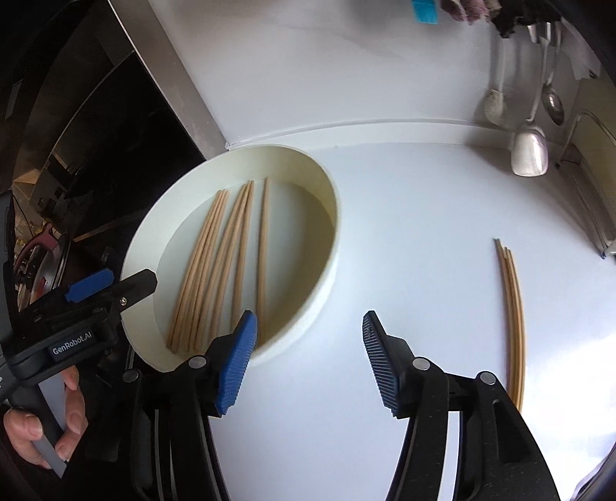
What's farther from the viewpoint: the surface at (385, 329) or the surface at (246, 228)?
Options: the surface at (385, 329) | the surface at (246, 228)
the surface at (246, 228)
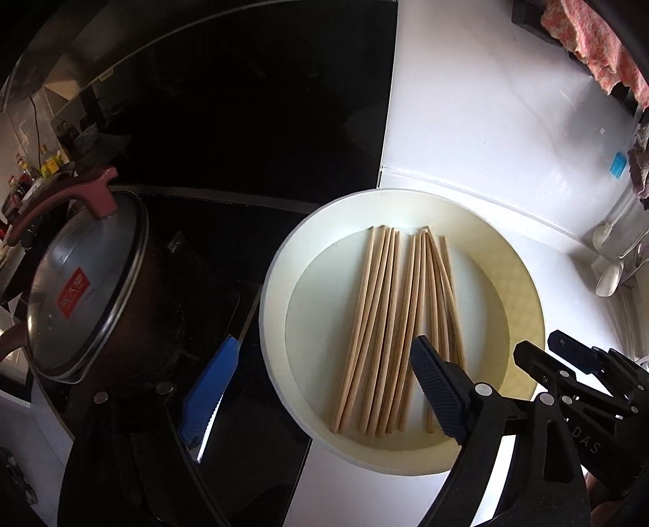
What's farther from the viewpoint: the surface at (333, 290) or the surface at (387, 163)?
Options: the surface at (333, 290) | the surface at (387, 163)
the surface at (387, 163)
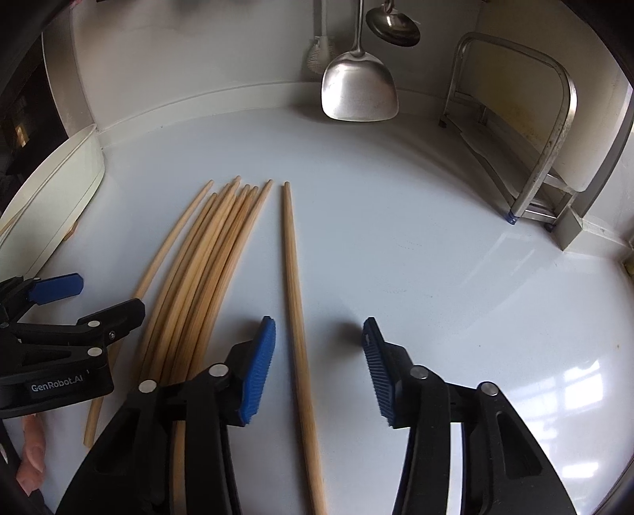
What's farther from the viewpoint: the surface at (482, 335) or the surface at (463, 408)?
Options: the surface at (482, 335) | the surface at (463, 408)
the surface at (482, 335)
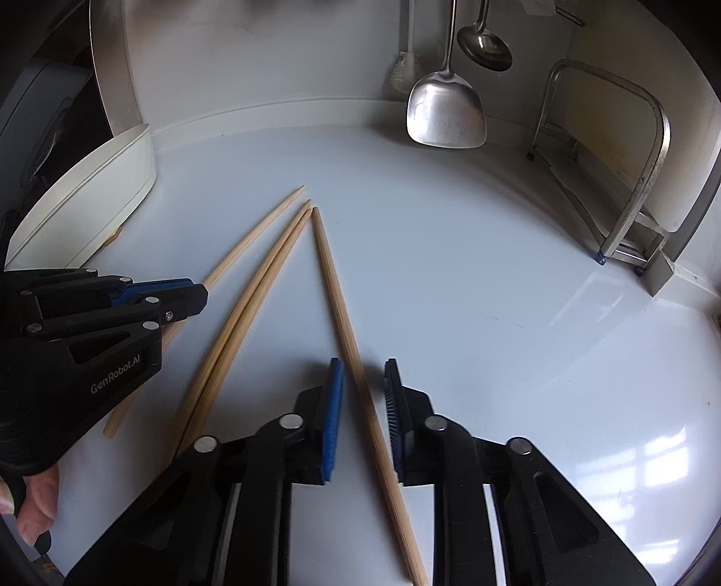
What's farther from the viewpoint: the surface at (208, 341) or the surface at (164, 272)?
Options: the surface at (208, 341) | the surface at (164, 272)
the surface at (164, 272)
